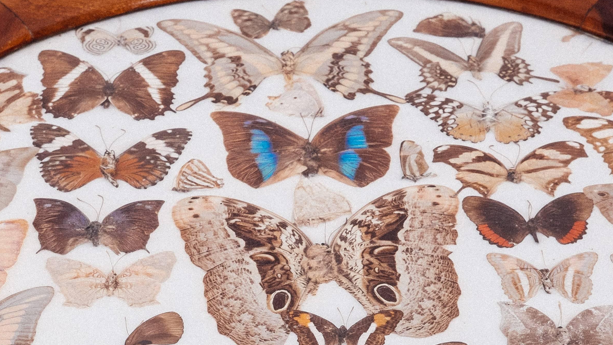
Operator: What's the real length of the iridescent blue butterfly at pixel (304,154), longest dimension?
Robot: 8.2cm
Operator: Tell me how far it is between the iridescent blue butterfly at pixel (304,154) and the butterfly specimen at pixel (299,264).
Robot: 8.2cm
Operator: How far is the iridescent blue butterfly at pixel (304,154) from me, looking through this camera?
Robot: 119.0cm
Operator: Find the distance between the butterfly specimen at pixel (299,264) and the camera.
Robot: 113.4cm
